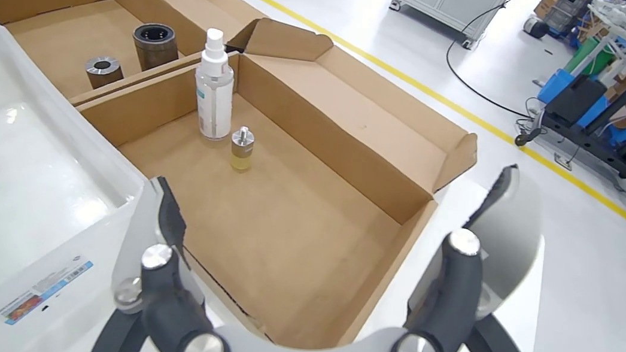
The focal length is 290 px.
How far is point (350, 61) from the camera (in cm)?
57.1
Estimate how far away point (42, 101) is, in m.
0.282
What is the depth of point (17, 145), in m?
0.303
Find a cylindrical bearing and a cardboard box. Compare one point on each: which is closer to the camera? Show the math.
Cylindrical bearing: pixel (154, 39), depth ≈ 38.8 cm
Cardboard box: pixel (305, 238), depth ≈ 32.5 cm
Comparison: 32.5 < 38.8
Closer: cardboard box
